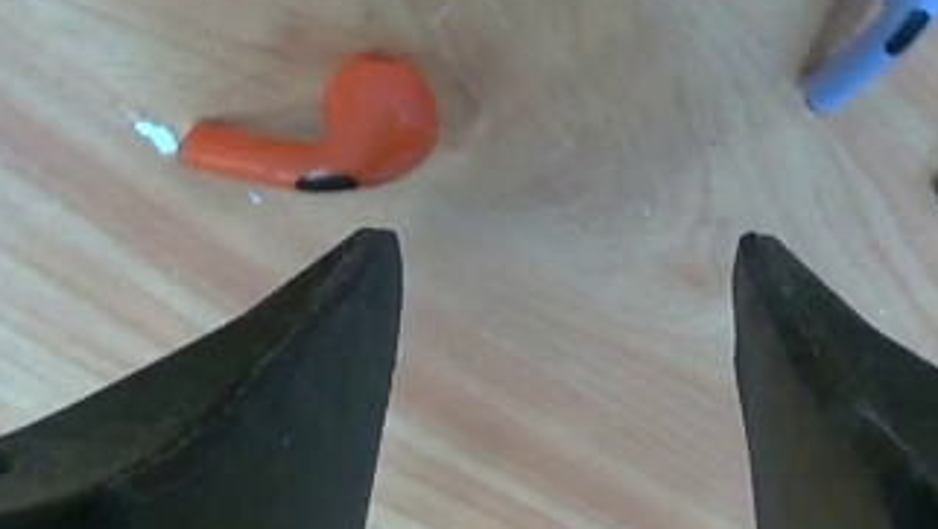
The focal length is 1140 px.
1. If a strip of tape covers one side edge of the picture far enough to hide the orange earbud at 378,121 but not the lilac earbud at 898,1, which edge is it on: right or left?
Left
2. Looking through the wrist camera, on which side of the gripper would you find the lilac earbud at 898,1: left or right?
Right
